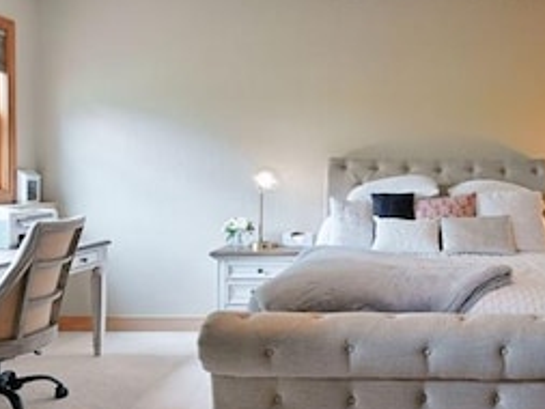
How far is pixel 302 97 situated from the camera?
15.0ft

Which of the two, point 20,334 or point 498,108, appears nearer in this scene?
point 20,334

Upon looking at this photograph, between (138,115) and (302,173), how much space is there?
1362mm

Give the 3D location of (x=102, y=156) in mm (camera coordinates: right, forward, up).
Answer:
(-1253, 4965, 394)

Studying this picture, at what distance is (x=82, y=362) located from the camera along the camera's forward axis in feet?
13.9

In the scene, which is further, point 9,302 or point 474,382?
point 9,302

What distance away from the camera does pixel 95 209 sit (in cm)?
499

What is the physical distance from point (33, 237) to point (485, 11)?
338 cm

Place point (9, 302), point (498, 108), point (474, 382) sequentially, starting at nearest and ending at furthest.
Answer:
point (474, 382) < point (9, 302) < point (498, 108)

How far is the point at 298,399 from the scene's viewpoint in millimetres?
1883

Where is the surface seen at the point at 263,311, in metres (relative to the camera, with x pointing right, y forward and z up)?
(-0.01, 2.16, -0.38)

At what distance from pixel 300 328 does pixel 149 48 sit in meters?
3.53

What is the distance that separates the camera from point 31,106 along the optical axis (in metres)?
5.01

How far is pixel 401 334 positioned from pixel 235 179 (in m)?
3.09

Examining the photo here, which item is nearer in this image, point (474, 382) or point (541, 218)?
point (474, 382)

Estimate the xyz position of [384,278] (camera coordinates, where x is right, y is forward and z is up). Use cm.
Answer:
(42, 209, -27)

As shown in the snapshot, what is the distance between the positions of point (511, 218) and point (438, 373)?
2.18 meters

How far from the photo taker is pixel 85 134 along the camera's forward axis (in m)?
4.99

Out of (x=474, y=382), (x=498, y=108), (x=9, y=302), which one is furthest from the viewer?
(x=498, y=108)

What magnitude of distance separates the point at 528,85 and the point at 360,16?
4.71 ft

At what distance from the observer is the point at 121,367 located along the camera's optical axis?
408 centimetres

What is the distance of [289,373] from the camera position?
1873mm

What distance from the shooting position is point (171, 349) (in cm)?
439
